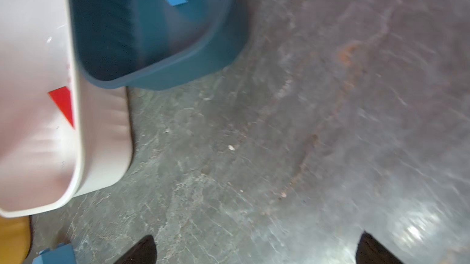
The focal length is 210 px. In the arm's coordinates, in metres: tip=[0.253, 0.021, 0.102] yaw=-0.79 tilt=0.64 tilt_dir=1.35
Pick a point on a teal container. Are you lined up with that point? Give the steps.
Teal container: pixel (148, 44)
Going straight down, the gripper lands at: (290, 197)
Offset right in the picture ~ -0.158 m
Offset up in the picture ~ 0.152 m
Picture right, in the arm's axes = (cos(yaw), sin(yaw)) = (cos(-0.79), sin(-0.79)) = (0.704, -0.710)
Picture up, in the arm's axes = (-sin(yaw), cos(yaw)) = (0.710, 0.704)
Move = offset right * picture right + offset up * picture up = -0.158 * (0.704, -0.710) + 0.152 * (0.710, 0.704) = (-0.003, 0.219) m
New position = tip + move = (0.253, 0.021) + (-0.003, 0.219) = (0.250, 0.240) m
Distance to move = sqrt((-0.003)**2 + 0.219**2) = 0.219 m
Lined up (within 0.02 m)? 0.219 >= 0.02, so no
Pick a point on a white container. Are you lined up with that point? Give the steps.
White container: pixel (49, 162)
Going straight down, the gripper lands at: (290, 197)
Offset right in the picture ~ -0.319 m
Offset up in the picture ~ 0.023 m
Picture right, in the arm's axes = (cos(yaw), sin(yaw)) = (cos(-0.79), sin(-0.79)) = (0.704, -0.710)
Picture up, in the arm's axes = (-sin(yaw), cos(yaw)) = (0.710, 0.704)
Move = offset right * picture right + offset up * picture up = -0.319 * (0.704, -0.710) + 0.023 * (0.710, 0.704) = (-0.208, 0.243) m
New position = tip + move = (0.253, 0.021) + (-0.208, 0.243) = (0.045, 0.264) m
Distance to move = sqrt((-0.208)**2 + 0.243**2) = 0.320 m
Lined up (within 0.02 m)? 0.320 >= 0.02, so no
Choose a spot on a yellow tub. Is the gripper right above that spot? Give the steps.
Yellow tub: pixel (10, 245)
Going straight down, the gripper lands at: (290, 197)
Offset right in the picture ~ -0.374 m
Offset up in the picture ~ -0.083 m
Picture right, in the arm's axes = (cos(yaw), sin(yaw)) = (cos(-0.79), sin(-0.79)) = (0.704, -0.710)
Picture up, in the arm's axes = (-sin(yaw), cos(yaw)) = (0.710, 0.704)
Move = offset right * picture right + offset up * picture up = -0.374 * (0.704, -0.710) + (-0.083) * (0.710, 0.704) = (-0.322, 0.207) m
New position = tip + move = (0.253, 0.021) + (-0.322, 0.207) = (-0.069, 0.228) m
Distance to move = sqrt((-0.322)**2 + 0.207**2) = 0.383 m
Lined up (within 0.02 m)? 0.383 >= 0.02, so no
